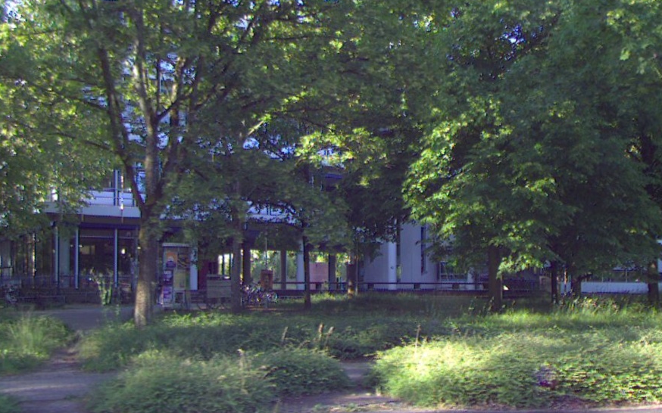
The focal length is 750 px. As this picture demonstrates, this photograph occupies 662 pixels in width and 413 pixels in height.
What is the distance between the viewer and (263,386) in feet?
31.7

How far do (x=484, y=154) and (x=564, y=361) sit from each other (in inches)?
478

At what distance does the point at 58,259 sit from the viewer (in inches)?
1726

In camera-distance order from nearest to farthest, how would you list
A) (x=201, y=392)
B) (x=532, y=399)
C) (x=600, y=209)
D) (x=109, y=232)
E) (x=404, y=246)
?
(x=201, y=392)
(x=532, y=399)
(x=600, y=209)
(x=109, y=232)
(x=404, y=246)

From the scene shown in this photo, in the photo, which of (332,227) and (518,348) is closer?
(518,348)

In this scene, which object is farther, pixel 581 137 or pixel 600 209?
pixel 600 209

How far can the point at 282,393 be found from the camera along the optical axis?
1004cm

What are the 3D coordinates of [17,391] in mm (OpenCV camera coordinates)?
(-4415, 2503, 10133)

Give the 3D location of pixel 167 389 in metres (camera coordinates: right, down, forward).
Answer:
(-1.96, 2.09, 8.64)

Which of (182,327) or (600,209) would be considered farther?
(600,209)

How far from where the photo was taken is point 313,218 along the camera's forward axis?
1324cm

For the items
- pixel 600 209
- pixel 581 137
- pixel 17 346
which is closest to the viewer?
pixel 17 346

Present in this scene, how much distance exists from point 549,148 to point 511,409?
1251 centimetres

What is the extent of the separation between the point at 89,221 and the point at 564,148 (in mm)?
31855

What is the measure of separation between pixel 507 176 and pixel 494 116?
5.44 ft

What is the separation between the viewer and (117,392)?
28.6 ft

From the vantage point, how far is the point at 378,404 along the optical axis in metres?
9.38

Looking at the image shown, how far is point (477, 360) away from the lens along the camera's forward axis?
393 inches

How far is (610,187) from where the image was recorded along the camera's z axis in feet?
73.2

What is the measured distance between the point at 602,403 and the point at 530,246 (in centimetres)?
1128

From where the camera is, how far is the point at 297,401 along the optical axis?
31.6ft

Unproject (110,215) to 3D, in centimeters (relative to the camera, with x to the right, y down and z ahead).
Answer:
(-1367, 51, 4542)

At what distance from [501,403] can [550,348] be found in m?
1.35
